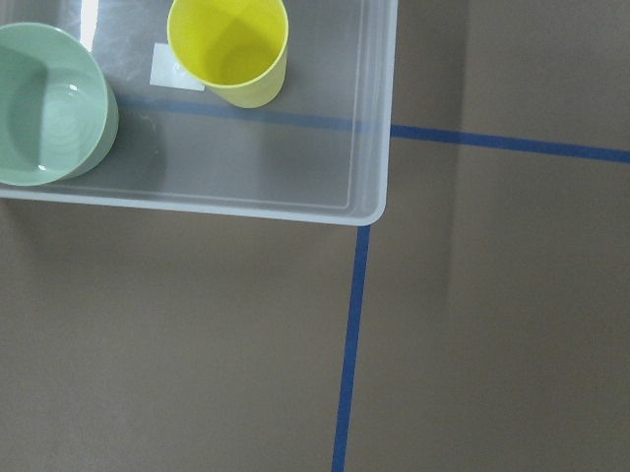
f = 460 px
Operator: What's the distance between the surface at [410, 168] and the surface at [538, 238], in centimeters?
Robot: It comes to 11.8 centimeters.
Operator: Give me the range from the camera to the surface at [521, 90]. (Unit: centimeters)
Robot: Estimated at 37.2 centimeters.
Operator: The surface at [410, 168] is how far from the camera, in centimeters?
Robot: Close to 37.1 centimeters.
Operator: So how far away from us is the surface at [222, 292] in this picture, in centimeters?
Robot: Around 37.0 centimeters.
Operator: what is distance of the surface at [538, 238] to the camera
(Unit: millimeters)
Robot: Looks like 370 millimeters.
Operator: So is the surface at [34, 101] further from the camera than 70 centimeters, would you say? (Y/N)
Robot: N
